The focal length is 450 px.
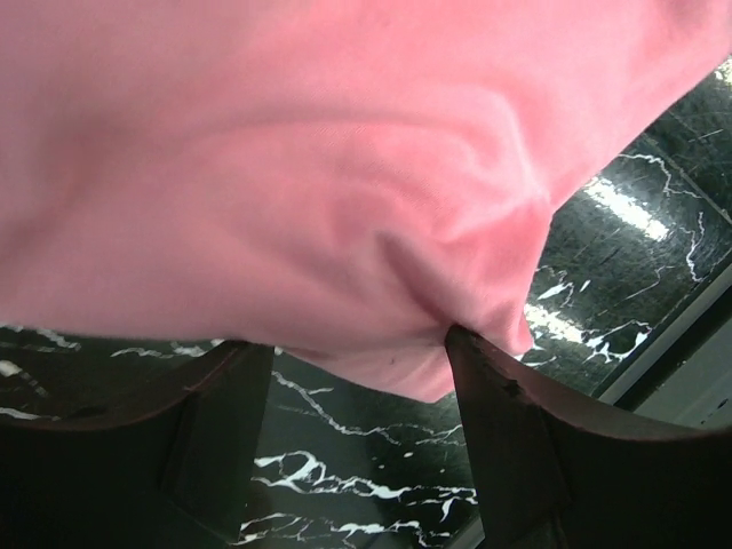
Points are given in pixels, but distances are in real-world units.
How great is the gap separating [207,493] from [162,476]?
23 mm

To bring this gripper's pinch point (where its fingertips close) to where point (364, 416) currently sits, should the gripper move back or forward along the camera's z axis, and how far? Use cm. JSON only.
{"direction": "forward", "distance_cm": 5.8}

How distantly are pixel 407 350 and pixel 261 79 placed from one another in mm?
94

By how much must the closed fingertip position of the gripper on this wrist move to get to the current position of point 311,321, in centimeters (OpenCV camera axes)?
(-1.5, -0.6, -1.7)

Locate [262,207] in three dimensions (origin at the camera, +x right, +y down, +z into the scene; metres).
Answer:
(-0.028, -0.019, 0.118)

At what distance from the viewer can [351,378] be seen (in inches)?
6.23

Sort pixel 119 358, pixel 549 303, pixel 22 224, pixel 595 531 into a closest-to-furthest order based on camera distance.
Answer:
pixel 595 531 < pixel 22 224 < pixel 119 358 < pixel 549 303

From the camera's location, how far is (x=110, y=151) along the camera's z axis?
111 millimetres

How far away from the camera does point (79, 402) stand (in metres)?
0.163

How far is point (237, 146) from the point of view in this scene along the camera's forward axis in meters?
0.115

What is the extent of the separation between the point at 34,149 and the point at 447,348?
5.00 inches

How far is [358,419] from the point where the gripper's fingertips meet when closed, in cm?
7.4

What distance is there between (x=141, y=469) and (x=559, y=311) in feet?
0.612

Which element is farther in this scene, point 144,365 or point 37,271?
point 144,365

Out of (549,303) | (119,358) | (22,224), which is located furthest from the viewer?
(549,303)

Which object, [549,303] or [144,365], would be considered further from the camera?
[549,303]

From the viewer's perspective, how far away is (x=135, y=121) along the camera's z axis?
11.1 centimetres

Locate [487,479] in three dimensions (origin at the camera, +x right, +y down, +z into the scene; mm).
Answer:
(29, 48, 106)

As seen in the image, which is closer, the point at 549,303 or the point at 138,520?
the point at 138,520

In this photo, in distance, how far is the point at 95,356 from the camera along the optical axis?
0.155 meters

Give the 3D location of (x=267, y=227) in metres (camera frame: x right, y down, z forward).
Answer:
(-0.027, -0.014, 0.119)

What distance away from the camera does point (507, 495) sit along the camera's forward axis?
91 mm

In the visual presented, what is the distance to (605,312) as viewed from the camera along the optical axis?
8.39 inches

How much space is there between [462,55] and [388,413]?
0.154m

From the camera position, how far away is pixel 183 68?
0.362 feet

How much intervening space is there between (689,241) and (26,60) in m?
0.250

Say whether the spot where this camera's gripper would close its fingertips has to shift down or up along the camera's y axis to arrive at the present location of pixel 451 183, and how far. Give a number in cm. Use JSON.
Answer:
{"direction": "up", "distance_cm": 4.6}
